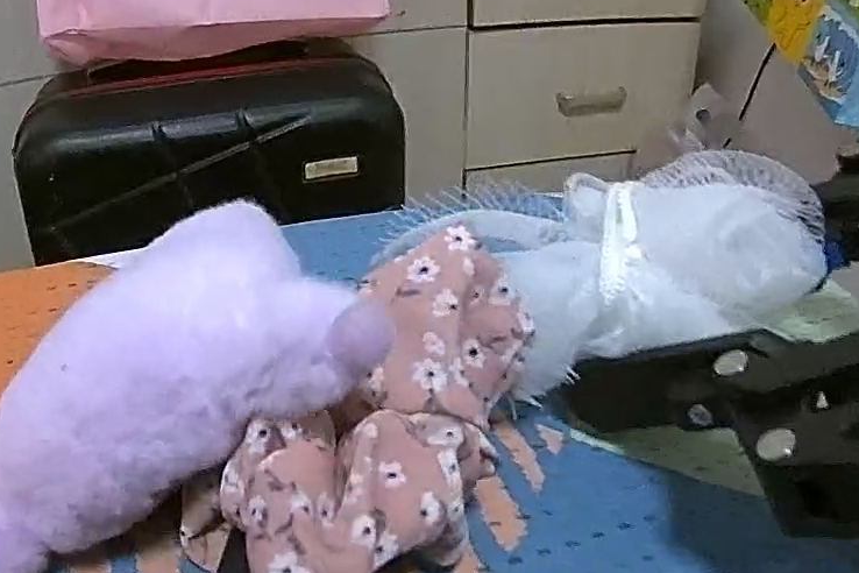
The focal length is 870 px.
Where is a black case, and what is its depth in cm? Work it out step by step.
Pixel: (120, 150)
Opposite edges: (15, 174), (402, 114)
Span in pixels = √((402 − 15)² + (174 − 114)²) = 392 px
Actual span ≈ 34.2 cm
Depth = focal length × actual span / span in pixels = 870 × 34.2 / 392 = 75.9 cm
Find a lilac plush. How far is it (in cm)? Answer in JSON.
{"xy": [211, 334], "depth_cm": 13.8}
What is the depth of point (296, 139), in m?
0.724
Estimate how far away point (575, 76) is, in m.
0.999
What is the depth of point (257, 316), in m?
0.139
